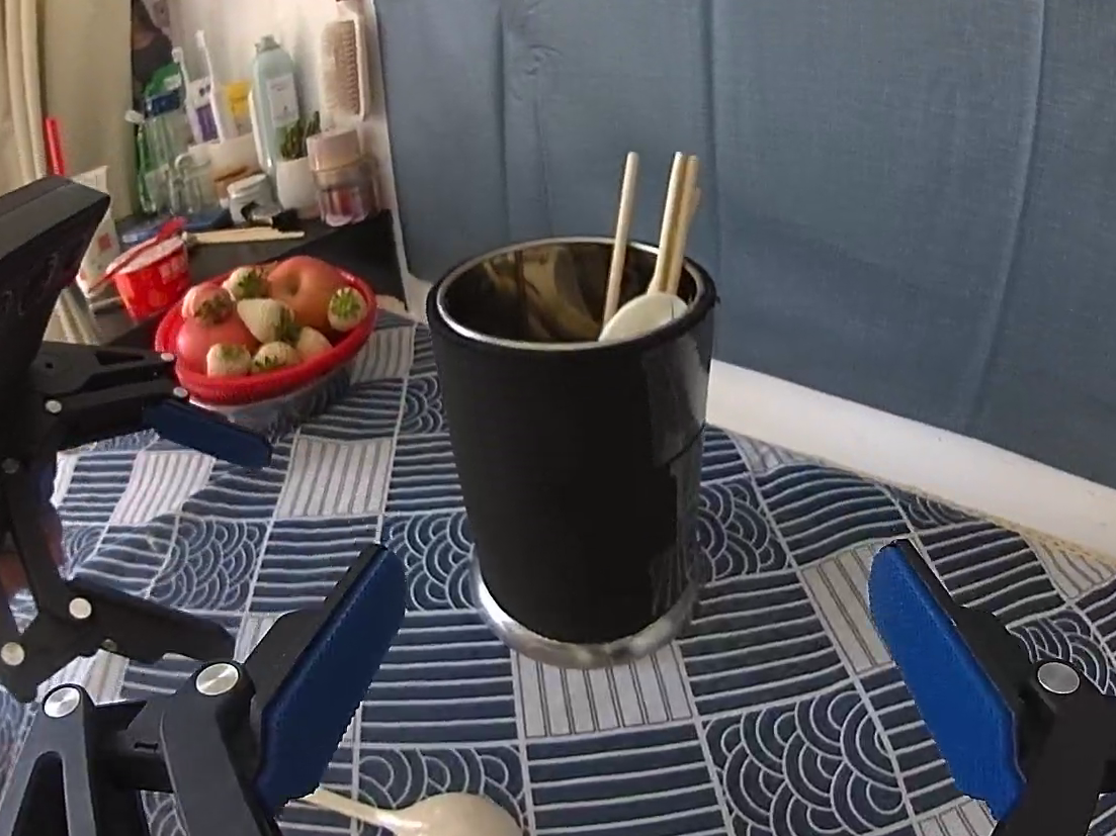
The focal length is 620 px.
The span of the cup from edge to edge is ninety-three millimetres.
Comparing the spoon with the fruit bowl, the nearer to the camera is the spoon.
